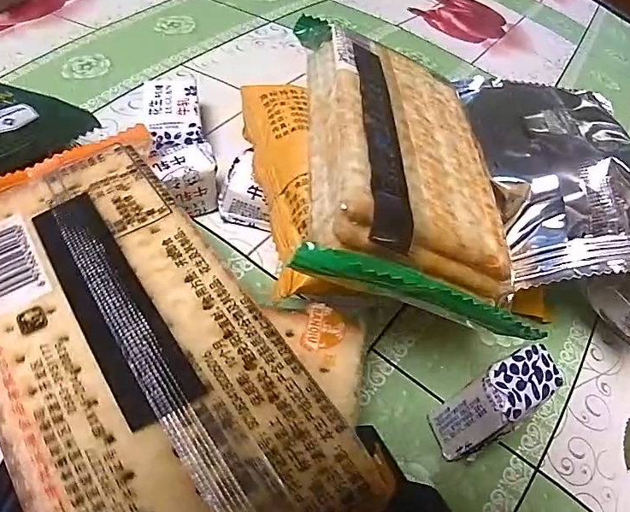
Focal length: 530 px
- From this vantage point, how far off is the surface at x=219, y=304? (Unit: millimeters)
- 99 mm
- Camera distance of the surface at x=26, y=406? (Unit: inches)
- 3.2 in
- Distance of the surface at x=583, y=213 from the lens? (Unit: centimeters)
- 12.9 cm
